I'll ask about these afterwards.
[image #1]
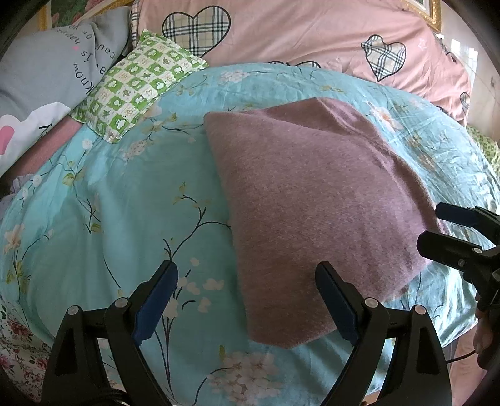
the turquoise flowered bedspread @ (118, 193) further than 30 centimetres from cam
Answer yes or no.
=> no
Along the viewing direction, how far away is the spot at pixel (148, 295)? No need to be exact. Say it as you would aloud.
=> seven centimetres
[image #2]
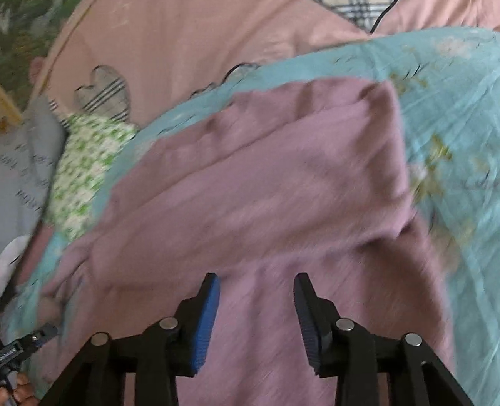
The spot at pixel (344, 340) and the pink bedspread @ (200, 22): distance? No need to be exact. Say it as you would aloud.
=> forty-seven centimetres
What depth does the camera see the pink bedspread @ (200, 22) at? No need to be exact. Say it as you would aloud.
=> thirty-three centimetres
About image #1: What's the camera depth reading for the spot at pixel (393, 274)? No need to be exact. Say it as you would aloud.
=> eleven centimetres
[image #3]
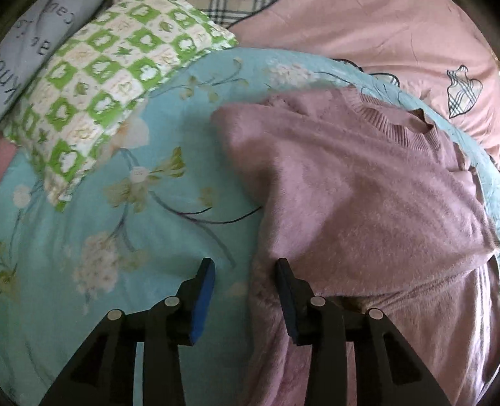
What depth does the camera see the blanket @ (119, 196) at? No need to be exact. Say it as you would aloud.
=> fifteen centimetres
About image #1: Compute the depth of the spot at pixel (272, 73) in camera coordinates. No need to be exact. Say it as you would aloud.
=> forty-one centimetres
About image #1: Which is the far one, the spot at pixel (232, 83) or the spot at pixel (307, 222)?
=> the spot at pixel (232, 83)
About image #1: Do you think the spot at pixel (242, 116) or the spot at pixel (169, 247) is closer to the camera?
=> the spot at pixel (169, 247)
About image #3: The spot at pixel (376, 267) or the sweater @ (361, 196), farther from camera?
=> the sweater @ (361, 196)
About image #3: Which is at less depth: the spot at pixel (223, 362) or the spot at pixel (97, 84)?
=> the spot at pixel (223, 362)
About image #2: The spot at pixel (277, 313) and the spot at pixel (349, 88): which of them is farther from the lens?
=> the spot at pixel (349, 88)
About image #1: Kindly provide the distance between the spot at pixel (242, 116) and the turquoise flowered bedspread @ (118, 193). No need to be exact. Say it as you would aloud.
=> twenty centimetres
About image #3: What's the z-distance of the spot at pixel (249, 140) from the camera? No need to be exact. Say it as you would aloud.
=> sixteen centimetres
